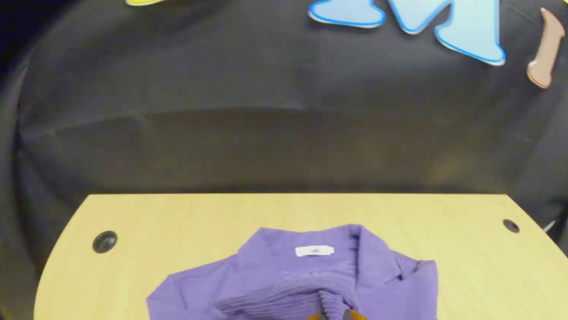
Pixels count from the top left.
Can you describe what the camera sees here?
A purple garment with a collar and a white label lies on a light wood-coloured table. Behind the table hangs a dark cloth or sheet, with colourful letter-like shapes along the top. Part of a gripper seems to show at the bottom edge, over the garment.
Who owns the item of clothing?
The photo can't tell us that.
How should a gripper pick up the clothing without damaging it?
Pinch the fabric gently and lift slowly.
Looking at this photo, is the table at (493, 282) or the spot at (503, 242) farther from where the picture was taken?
The spot at (503, 242).
